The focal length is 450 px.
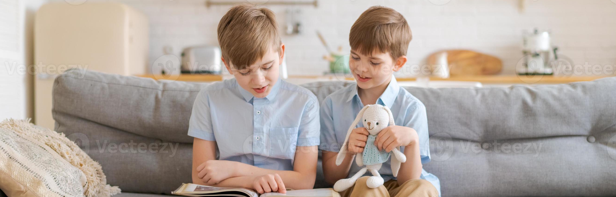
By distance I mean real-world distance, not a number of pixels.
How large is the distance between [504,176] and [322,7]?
2.66 meters

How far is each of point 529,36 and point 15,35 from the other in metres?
3.89

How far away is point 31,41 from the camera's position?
353cm

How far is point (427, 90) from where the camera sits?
1611mm

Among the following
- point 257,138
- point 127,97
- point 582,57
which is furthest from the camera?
point 582,57

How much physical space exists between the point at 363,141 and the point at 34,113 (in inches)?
130

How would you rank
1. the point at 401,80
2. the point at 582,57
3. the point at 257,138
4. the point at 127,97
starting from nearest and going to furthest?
the point at 257,138 < the point at 127,97 < the point at 401,80 < the point at 582,57

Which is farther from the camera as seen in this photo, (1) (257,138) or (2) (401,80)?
(2) (401,80)

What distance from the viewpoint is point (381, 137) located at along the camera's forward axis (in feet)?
3.83

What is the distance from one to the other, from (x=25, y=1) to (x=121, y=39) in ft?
2.75

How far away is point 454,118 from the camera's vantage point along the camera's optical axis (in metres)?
1.56

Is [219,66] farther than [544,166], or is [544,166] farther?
[219,66]

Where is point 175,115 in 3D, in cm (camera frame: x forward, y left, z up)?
(153, 45, -6)

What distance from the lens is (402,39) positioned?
4.37ft

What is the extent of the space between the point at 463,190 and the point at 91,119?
1273 millimetres

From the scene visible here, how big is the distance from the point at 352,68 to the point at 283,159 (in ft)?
1.10

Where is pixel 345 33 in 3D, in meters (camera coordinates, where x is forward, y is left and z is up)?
(3.91, -0.32, 0.56)

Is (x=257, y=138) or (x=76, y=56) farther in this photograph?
(x=76, y=56)

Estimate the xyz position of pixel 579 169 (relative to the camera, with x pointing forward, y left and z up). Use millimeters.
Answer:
(1511, -888, -233)

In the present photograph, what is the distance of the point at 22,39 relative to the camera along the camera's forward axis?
3406mm

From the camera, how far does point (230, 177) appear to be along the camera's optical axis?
120cm

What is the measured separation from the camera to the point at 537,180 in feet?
4.96

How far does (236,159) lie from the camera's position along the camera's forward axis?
1338 mm
